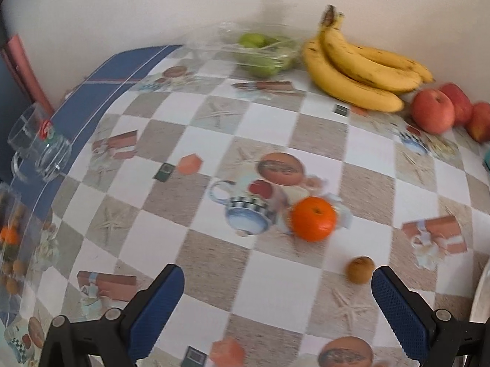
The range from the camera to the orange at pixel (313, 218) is 185 mm.
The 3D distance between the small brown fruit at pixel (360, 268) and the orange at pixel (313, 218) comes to 59 mm.
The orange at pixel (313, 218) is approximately 39 mm in width.
